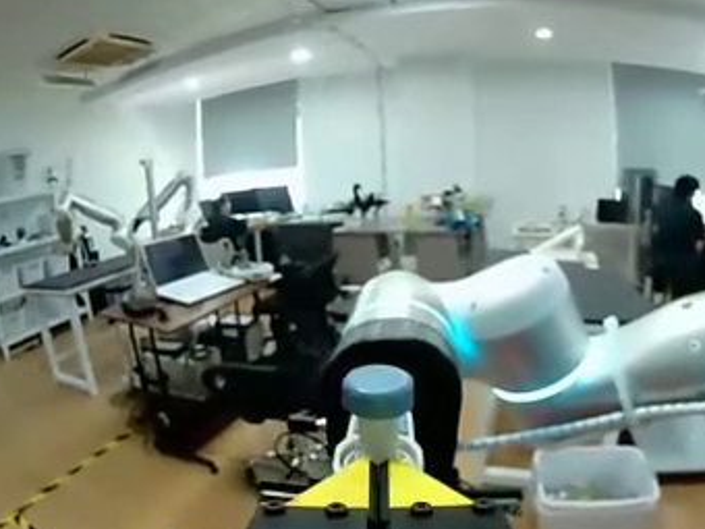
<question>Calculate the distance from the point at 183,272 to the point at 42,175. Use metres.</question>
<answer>3.21</answer>
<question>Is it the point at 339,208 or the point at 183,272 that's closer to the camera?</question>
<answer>point at 183,272</answer>
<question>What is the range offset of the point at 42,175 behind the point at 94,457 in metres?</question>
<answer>1.96</answer>
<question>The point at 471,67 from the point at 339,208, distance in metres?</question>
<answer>2.14</answer>
